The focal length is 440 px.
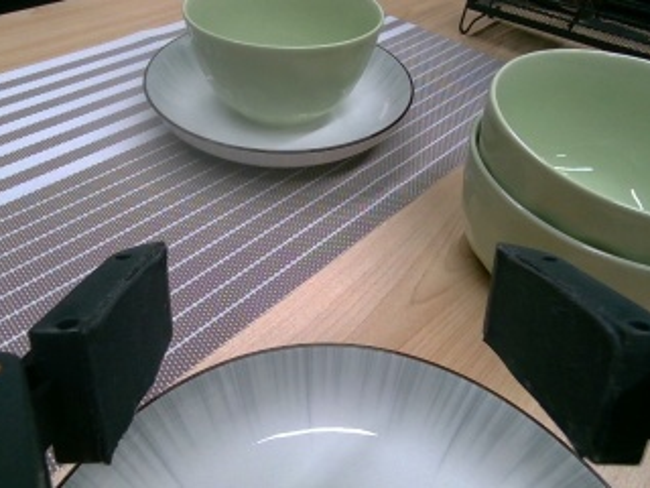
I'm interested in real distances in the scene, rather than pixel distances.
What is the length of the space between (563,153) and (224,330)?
245 mm

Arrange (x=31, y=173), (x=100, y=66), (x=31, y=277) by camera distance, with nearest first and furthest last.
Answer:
1. (x=31, y=277)
2. (x=31, y=173)
3. (x=100, y=66)

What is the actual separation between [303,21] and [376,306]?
24.9 cm

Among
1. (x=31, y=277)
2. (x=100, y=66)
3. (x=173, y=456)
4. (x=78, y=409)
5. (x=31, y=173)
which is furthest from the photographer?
(x=100, y=66)

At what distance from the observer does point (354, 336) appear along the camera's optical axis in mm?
255

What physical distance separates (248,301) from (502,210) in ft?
0.476

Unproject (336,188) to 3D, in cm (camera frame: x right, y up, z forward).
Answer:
(0.8, 4.2, 33.3)

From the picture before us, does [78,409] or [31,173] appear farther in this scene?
[31,173]

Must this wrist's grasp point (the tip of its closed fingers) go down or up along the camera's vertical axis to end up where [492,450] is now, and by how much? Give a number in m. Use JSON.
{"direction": "down", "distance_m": 0.068}

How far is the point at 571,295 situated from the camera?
78 millimetres

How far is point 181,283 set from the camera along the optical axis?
0.246m

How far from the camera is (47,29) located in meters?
0.428

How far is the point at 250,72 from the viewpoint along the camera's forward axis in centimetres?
29.8

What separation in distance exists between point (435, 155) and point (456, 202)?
0.056m

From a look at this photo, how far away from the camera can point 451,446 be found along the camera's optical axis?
6.75 inches

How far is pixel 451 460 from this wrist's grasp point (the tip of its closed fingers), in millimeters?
105

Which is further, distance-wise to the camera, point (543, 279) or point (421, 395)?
point (421, 395)

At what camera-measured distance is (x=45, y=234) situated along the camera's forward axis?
23.2 cm

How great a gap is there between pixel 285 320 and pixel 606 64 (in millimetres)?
246

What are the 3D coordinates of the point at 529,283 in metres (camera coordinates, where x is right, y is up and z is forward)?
(0.039, -0.008, 0.088)

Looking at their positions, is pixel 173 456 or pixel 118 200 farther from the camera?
pixel 118 200

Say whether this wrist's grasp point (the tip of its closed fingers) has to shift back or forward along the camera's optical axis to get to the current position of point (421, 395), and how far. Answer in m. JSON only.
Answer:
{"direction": "forward", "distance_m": 0.060}

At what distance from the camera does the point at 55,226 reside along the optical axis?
0.239m

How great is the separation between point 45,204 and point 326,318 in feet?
0.591

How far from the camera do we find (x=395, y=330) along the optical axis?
0.260 meters

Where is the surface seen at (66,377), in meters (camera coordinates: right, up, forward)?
(-0.040, -0.021, 0.064)

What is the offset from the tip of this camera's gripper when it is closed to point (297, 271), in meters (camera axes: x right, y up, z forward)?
(-0.018, -0.010, 0.167)
